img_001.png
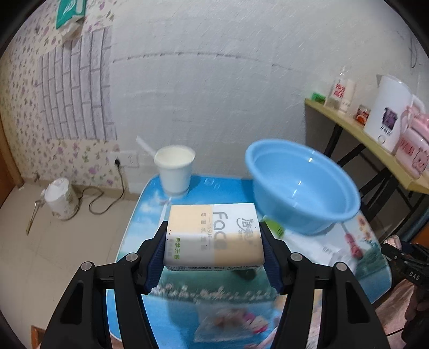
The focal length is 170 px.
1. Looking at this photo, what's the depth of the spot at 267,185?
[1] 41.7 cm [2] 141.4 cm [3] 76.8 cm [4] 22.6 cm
[4]
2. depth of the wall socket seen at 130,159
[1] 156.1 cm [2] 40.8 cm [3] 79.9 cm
[3]
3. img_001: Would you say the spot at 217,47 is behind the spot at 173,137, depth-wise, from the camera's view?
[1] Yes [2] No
[2]
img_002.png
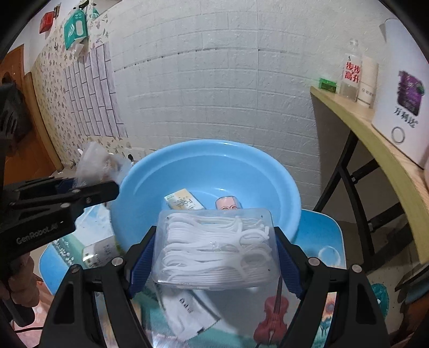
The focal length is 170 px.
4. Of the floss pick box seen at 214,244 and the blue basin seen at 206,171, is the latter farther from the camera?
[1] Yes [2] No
[1]
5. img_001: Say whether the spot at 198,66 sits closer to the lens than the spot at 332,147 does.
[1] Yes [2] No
[1]
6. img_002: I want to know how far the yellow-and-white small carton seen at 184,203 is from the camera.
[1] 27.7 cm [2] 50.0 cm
[1]
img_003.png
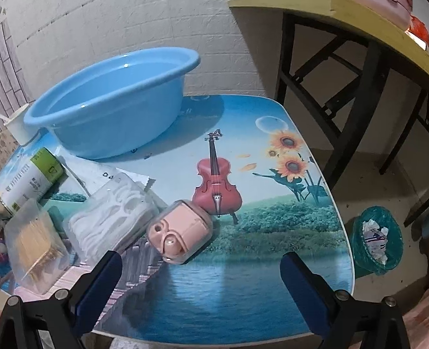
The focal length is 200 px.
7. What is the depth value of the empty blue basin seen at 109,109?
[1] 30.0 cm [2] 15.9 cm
[2]
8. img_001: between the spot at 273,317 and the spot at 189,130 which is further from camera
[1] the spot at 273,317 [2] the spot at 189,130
[2]
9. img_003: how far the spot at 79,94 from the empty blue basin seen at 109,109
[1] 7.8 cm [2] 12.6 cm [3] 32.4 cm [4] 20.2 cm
[4]
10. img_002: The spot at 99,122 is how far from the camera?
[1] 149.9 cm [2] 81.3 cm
[2]
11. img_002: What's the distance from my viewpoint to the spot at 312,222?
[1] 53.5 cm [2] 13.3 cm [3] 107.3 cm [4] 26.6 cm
[4]
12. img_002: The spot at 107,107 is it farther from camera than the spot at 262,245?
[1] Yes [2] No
[1]
